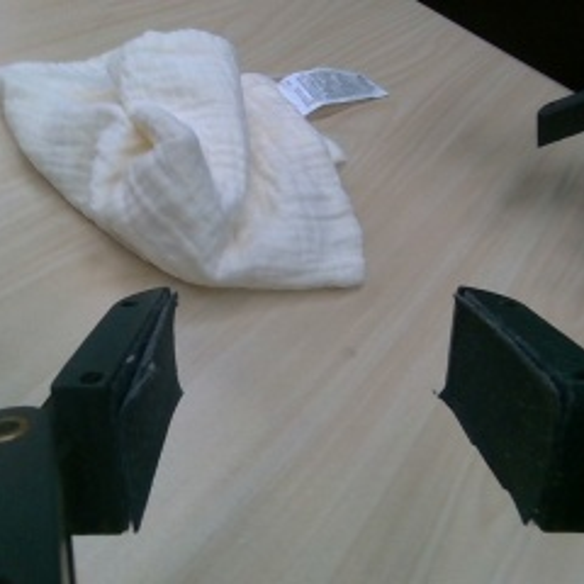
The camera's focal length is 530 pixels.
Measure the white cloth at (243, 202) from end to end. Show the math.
True size ≈ 17.9 cm
Opposite edges: (79, 63), (343, 286)
Size in pixels = √((343 − 79)² + (286 − 63)²) = 346 px
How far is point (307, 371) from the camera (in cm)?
22.0
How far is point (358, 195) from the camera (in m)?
0.300
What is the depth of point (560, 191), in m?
0.360
